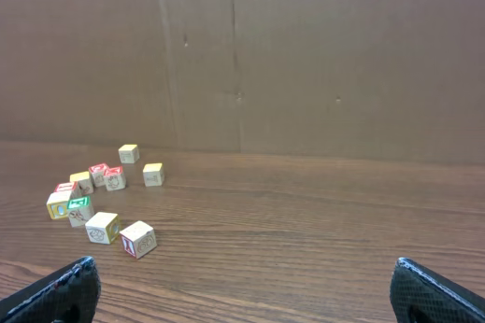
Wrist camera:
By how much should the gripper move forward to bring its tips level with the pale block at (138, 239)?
roughly 219 millimeters
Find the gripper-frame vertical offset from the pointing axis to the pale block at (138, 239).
163 millimeters down
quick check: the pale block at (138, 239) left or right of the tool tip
left
